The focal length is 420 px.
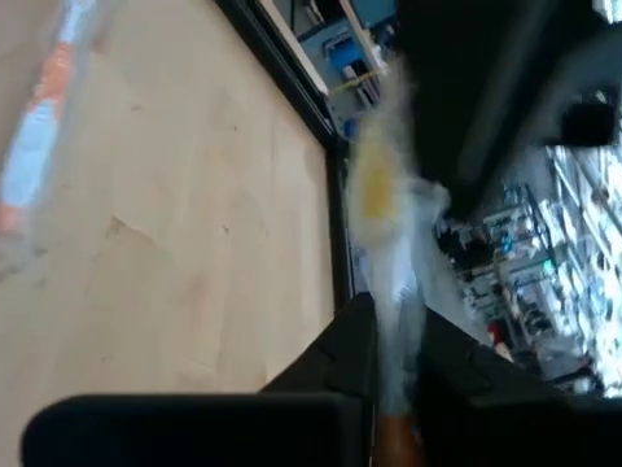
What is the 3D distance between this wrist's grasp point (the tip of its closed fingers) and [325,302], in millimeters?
324

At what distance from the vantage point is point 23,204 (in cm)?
19.2

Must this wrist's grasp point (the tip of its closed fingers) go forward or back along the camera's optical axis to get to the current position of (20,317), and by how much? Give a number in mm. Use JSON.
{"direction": "forward", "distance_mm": 65}

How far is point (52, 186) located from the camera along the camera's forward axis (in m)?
0.207

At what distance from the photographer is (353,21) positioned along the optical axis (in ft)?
6.263

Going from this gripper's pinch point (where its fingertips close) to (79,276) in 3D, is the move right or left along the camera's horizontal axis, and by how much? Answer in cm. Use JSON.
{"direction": "left", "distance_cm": 12.6}

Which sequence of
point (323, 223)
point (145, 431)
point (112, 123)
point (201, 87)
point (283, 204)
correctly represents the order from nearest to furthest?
point (145, 431) → point (112, 123) → point (201, 87) → point (283, 204) → point (323, 223)

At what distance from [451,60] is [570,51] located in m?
0.048

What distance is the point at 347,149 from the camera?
0.605 m

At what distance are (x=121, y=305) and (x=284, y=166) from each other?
272 millimetres

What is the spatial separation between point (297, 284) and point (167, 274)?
15.6cm

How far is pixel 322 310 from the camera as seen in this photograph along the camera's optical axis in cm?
41.2

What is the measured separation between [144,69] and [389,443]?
0.999 feet

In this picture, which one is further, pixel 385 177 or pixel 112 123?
pixel 112 123

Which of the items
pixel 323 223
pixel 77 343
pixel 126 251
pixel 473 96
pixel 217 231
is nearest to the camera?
pixel 473 96

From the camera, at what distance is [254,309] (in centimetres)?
31.5

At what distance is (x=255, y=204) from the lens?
0.374 metres

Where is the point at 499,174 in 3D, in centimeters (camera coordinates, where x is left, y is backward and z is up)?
(-4.6, -9.9, 1.4)

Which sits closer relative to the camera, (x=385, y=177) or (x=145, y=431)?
(x=145, y=431)

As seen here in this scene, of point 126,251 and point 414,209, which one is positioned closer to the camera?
point 414,209

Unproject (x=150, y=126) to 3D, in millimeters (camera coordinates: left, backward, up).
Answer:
(107, -287, 72)

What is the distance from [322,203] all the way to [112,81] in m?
0.288

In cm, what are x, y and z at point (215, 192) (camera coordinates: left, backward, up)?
(7.2, -32.6, 3.1)

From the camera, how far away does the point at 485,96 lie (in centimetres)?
8.2

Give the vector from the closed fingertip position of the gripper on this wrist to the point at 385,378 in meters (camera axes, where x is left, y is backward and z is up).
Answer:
(0.004, 0.029, -0.008)

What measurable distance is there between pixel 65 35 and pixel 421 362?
27.5cm

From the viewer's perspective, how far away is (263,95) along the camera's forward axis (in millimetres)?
475
